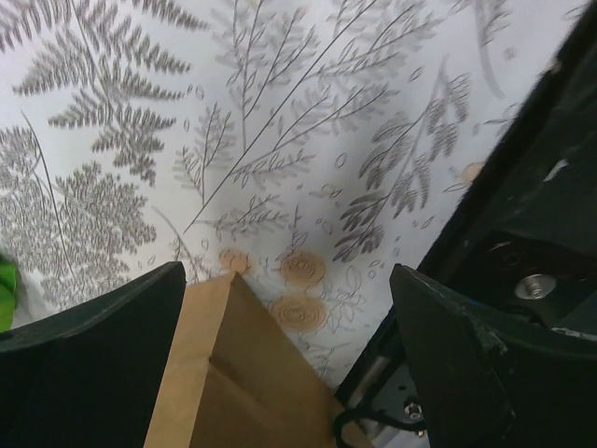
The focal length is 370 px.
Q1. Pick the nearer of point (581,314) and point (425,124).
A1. point (425,124)

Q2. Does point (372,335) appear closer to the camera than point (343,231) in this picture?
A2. nope

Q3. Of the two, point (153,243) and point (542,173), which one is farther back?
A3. point (153,243)

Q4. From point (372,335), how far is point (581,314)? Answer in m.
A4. about 0.123 metres

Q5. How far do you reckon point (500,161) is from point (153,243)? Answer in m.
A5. about 0.185 metres

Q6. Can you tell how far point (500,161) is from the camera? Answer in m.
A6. about 0.163 metres

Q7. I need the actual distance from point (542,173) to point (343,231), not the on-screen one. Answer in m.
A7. about 0.096 metres

